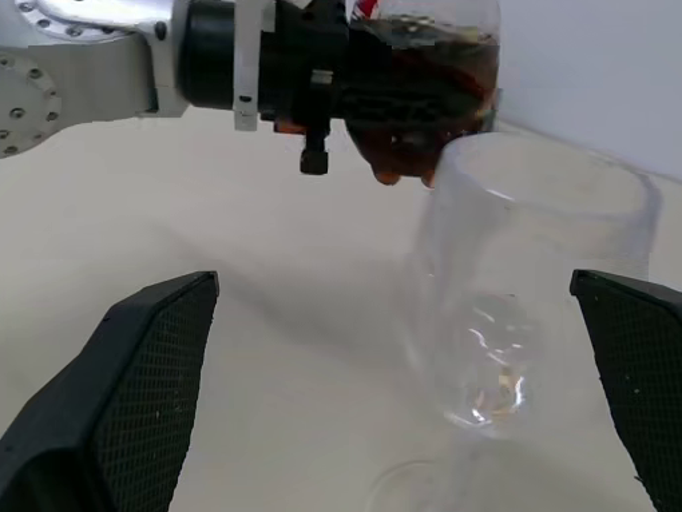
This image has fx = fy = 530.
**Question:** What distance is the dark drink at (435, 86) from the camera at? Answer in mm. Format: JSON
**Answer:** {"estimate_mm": 235}

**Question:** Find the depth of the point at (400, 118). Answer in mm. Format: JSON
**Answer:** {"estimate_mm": 245}

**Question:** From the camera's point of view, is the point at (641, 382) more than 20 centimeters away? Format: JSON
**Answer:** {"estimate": false}

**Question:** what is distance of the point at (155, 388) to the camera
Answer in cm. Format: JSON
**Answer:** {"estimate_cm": 7.3}

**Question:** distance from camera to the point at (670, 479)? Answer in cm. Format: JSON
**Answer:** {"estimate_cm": 7.5}

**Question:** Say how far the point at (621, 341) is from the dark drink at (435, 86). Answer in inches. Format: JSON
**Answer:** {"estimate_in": 6.8}

